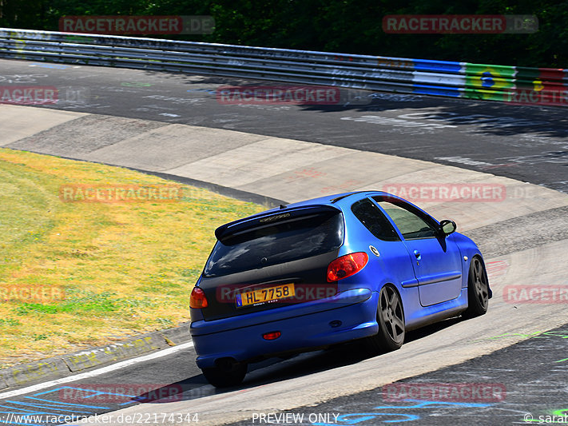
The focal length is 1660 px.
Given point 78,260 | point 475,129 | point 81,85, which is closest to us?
point 78,260

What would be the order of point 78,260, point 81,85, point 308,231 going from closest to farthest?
point 308,231 < point 78,260 < point 81,85

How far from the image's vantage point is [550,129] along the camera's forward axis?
41142 millimetres

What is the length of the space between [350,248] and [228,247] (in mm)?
1221

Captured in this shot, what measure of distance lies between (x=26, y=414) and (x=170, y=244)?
1408 centimetres

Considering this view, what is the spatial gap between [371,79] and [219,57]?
862cm

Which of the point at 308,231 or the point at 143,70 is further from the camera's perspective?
the point at 143,70

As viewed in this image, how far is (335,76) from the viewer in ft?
184

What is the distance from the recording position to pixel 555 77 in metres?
47.7

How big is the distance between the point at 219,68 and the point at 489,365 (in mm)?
50279

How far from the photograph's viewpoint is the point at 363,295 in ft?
44.7

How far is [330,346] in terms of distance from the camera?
1369 cm

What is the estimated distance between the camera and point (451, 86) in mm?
51683

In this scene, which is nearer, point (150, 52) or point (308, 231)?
point (308, 231)

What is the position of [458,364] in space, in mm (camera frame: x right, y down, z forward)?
(1320, 1144, 12538)

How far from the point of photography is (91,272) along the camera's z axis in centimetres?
2366

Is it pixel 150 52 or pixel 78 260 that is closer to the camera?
pixel 78 260

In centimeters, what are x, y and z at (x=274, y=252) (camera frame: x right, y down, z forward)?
(-8, 33, 1414)

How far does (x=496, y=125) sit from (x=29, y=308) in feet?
81.2

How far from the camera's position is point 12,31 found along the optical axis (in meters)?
68.3

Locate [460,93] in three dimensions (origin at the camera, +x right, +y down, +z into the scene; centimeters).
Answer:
(547, -369, 5131)

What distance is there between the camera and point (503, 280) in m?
21.4

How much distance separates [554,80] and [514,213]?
19950 mm
